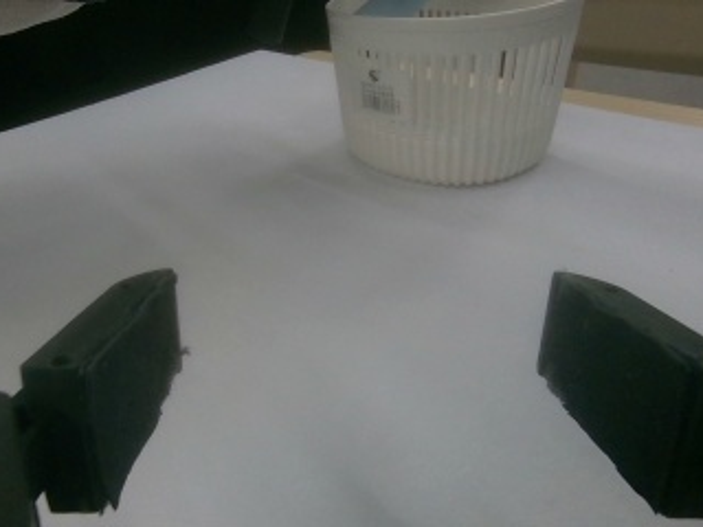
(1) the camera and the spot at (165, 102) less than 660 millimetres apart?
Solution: Yes
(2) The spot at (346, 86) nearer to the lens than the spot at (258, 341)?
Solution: No
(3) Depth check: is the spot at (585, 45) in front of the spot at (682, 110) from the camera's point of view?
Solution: No
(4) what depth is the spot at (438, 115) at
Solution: ~288 millimetres
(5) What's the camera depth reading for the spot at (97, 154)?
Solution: ~405 millimetres
